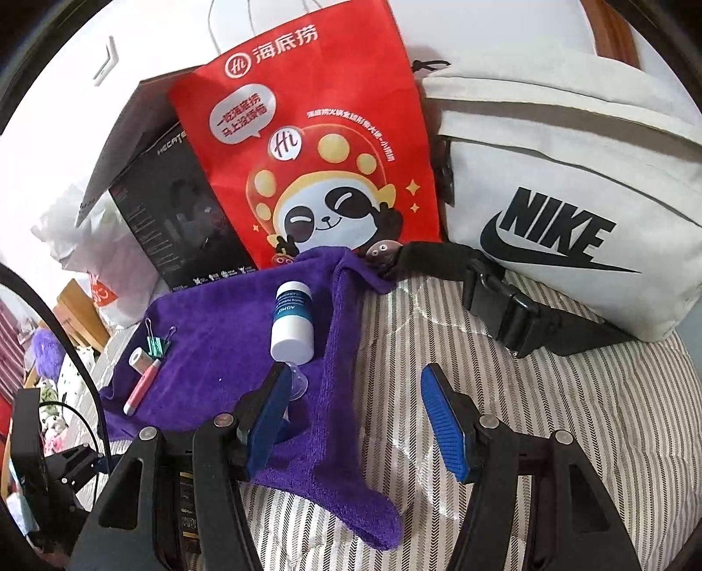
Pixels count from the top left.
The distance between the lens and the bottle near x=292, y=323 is 213 millimetres.
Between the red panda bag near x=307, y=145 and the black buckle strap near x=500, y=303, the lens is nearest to the black buckle strap.
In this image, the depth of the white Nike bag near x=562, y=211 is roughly 143 millimetres.
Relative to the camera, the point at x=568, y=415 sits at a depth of 128 millimetres.
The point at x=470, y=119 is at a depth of 169 millimetres.
